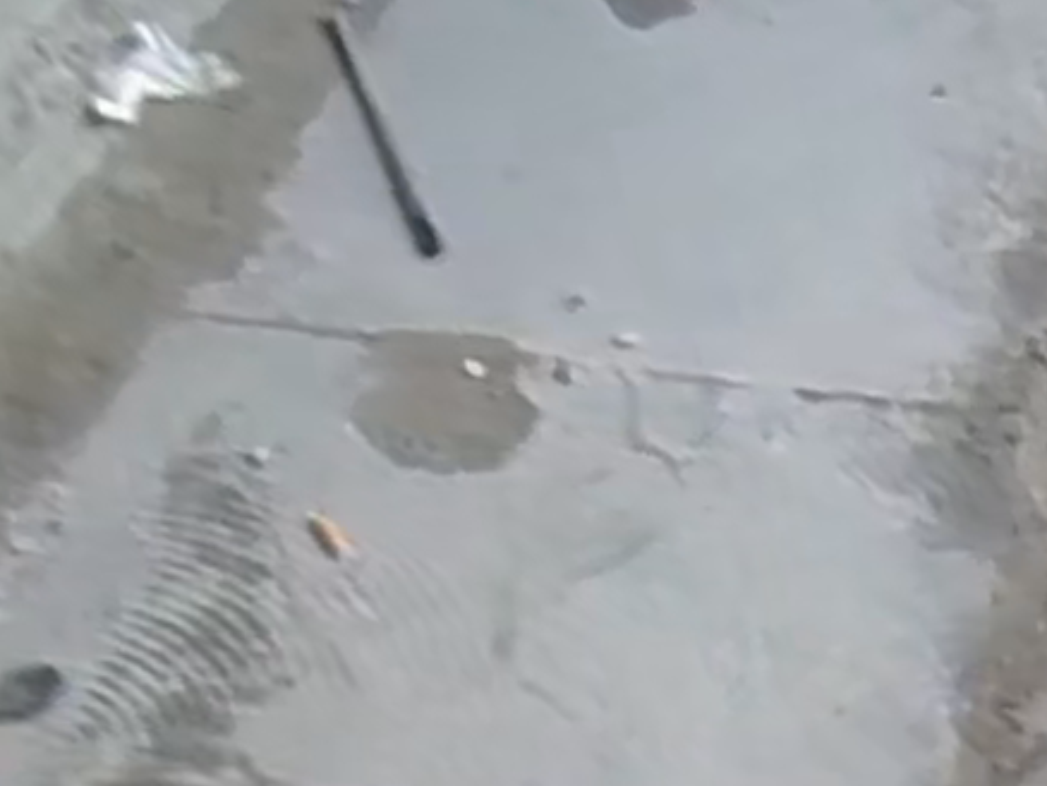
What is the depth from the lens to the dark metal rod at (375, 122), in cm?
136.1
